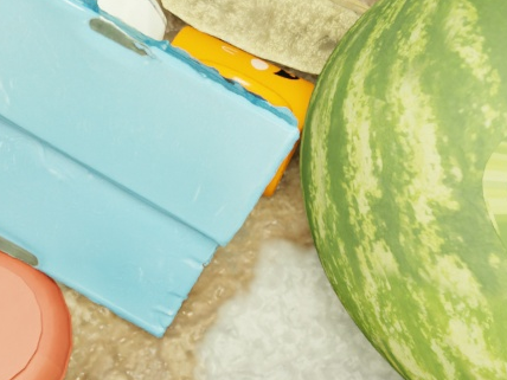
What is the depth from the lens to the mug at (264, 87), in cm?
68.1
